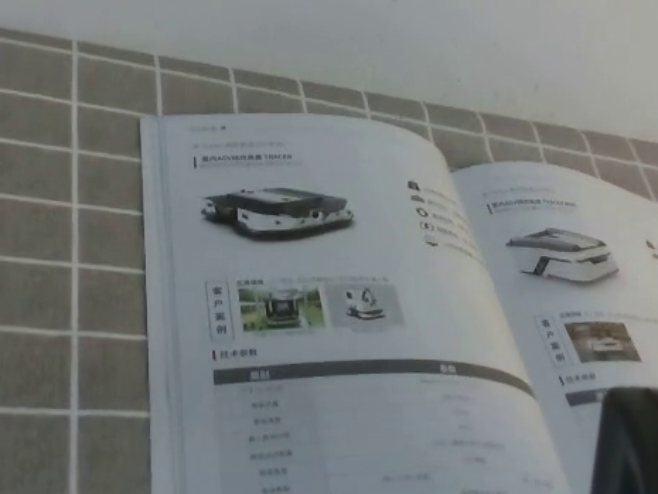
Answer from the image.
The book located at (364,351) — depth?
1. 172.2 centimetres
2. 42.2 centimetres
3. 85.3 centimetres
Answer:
2. 42.2 centimetres
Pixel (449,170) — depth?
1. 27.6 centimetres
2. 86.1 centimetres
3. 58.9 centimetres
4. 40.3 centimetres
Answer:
3. 58.9 centimetres
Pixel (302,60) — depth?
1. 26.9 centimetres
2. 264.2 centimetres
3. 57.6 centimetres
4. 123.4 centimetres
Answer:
3. 57.6 centimetres
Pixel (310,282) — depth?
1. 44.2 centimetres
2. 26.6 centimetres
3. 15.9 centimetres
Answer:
1. 44.2 centimetres
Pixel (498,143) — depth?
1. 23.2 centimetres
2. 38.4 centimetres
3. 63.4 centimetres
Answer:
3. 63.4 centimetres
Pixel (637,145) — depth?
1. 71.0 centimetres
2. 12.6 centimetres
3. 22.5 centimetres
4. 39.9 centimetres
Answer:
1. 71.0 centimetres
